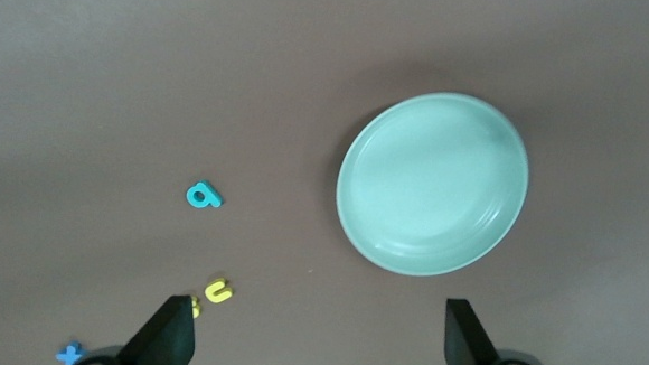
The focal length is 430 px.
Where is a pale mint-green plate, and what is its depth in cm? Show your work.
Location: (432, 187)
Opposite edges: (338, 184), (527, 184)
Apparent span = 527 - 338 = 189 px
Real span ≈ 19.6 cm
Depth = focal length * real span / apparent span = 430 * 19.6 / 189 = 44.6 cm
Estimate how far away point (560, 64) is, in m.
0.436
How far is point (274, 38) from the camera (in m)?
0.397
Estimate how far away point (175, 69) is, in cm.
39.6
